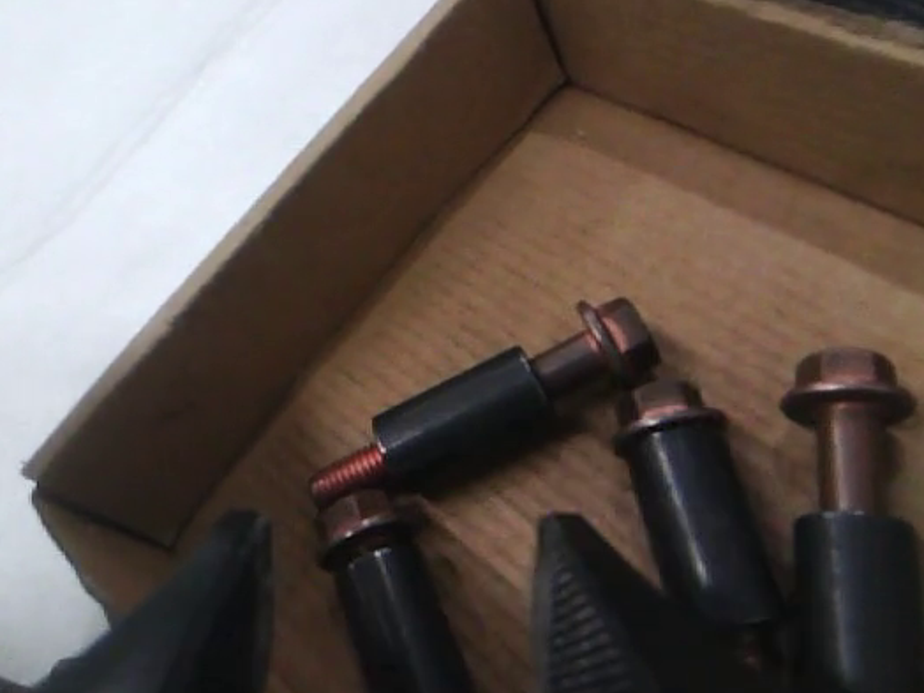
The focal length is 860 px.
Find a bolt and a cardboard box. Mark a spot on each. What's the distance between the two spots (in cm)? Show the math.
Bolt: pixel (847, 395), depth ~ 14.8 cm
Cardboard box: pixel (725, 156), depth ~ 19.5 cm
Difference in the image plane ~ 5.1 cm
Depth difference = 19.5 - 14.8 = 4.7 cm
Distance = sqrt(difference in the image plane**2 + depth difference**2) = sqrt(5.1**2 + 4.7**2) = 6.9 cm
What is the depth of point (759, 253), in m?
0.182
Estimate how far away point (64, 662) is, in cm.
19.6
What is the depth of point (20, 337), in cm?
24.6
